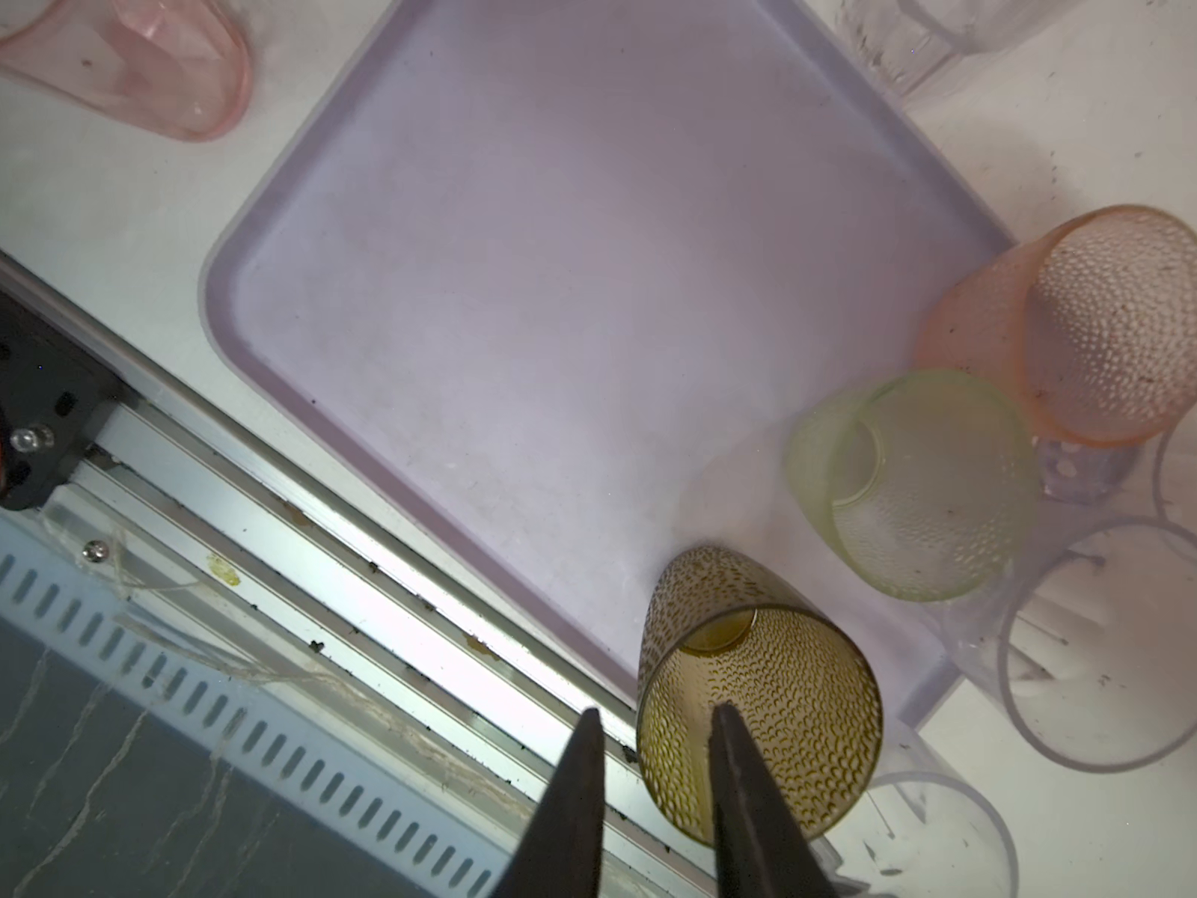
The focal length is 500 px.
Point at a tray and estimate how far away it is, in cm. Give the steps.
Location: (601, 226)
Opposite edges: (482, 575), (880, 97)
Span in the image = √((880 - 482)² + (575 - 97)²) = 622 px
True span ≈ 27.5 cm
Depth = focal length × true span / span in the image = 500 × 27.5 / 622 = 22.1 cm
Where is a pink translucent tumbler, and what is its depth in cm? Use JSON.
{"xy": [148, 60], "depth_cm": 17.7}
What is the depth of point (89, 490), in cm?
22.7
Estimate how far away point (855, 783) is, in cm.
15.9
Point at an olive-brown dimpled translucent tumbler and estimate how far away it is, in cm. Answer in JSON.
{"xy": [741, 643], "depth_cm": 24.0}
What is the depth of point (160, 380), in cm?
22.3
